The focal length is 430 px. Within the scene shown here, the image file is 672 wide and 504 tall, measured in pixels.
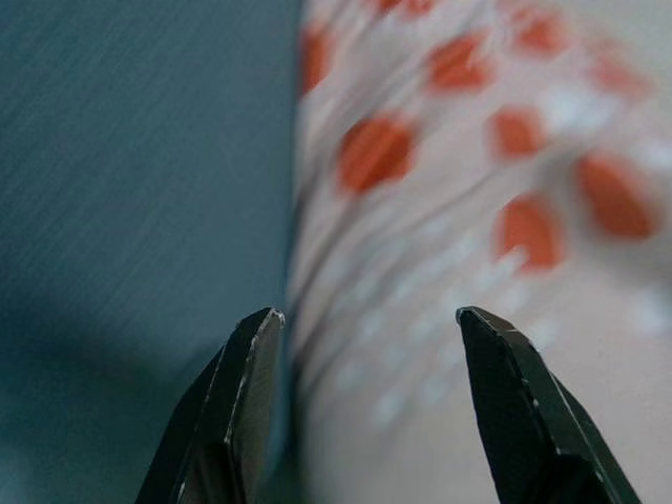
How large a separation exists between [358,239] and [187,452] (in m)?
0.214

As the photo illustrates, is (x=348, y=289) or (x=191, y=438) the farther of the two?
(x=348, y=289)

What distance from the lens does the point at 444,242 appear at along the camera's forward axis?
0.846 feet

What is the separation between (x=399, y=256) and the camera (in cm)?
26.3

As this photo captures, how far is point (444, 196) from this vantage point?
273 mm

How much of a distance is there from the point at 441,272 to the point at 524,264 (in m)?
0.046

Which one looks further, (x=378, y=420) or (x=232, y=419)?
(x=378, y=420)

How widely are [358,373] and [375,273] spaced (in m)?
0.061

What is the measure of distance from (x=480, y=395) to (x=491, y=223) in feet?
0.567

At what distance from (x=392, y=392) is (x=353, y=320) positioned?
1.83 inches

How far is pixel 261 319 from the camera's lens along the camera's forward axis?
101 mm

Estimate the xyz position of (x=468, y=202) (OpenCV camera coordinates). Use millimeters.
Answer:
(81, -30, 266)

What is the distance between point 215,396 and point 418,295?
183 mm

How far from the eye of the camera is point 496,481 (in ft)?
0.293

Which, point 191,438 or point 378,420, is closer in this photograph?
point 191,438

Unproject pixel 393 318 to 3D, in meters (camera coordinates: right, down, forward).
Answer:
(0.031, 0.039, 0.246)

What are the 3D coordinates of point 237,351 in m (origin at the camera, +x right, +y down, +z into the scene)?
(-0.021, 0.021, 0.088)

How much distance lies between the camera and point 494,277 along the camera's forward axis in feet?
0.781

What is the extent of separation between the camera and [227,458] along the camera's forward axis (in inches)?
2.81

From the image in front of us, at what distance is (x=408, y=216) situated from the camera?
0.273 meters

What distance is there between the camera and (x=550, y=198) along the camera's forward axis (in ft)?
0.853
